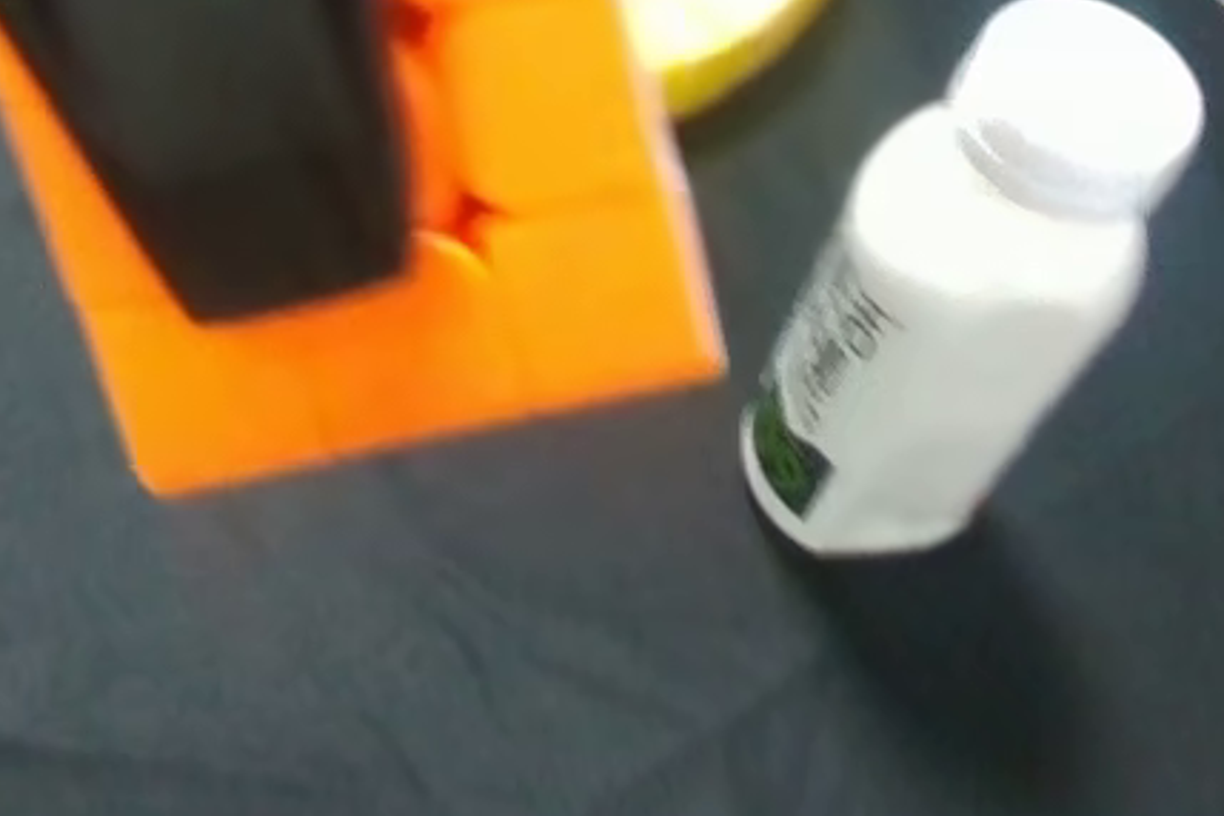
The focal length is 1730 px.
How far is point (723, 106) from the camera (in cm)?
49.0
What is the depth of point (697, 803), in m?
0.39
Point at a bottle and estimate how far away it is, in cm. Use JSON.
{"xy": [962, 312], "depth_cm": 33.1}
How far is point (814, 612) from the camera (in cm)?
41.2
